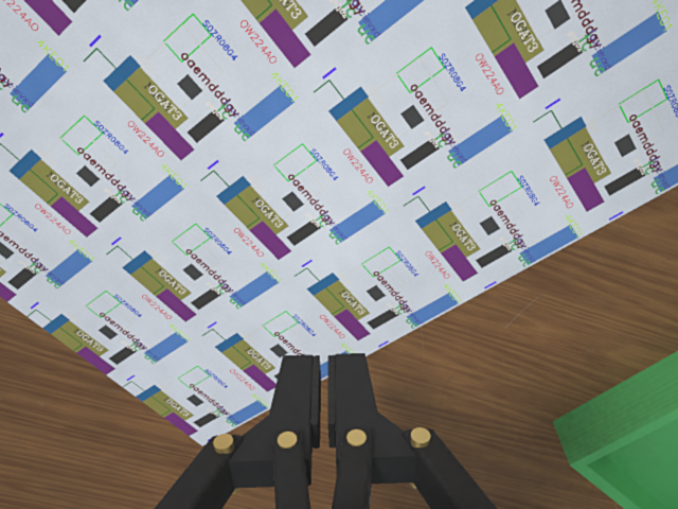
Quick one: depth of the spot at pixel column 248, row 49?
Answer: ~180 mm.
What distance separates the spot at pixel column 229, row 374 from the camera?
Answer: ~259 mm.
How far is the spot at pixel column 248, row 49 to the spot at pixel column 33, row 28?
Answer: ~69 mm.
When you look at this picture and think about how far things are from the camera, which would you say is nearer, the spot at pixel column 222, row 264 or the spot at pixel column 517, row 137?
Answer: The spot at pixel column 517, row 137.
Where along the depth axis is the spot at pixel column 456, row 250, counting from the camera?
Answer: ~220 mm.
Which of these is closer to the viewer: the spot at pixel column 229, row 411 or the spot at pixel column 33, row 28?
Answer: The spot at pixel column 33, row 28.
